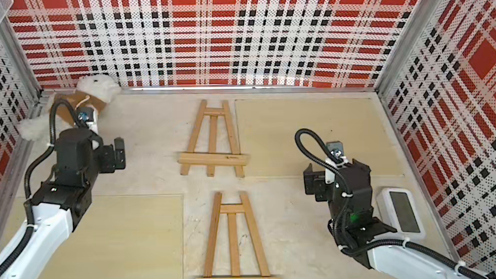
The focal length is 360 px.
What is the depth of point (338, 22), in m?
1.094
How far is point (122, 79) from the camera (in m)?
1.263
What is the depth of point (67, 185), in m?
0.645
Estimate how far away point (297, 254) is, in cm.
88.9
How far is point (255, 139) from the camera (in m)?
1.101
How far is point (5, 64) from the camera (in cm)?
110.5
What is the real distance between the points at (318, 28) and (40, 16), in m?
0.830
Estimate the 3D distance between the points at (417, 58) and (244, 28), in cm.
52.1
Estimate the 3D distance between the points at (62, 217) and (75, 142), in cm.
12.9
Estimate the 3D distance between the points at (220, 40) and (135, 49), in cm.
27.4
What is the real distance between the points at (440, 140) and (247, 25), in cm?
62.1
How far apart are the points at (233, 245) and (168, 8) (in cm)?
67.2
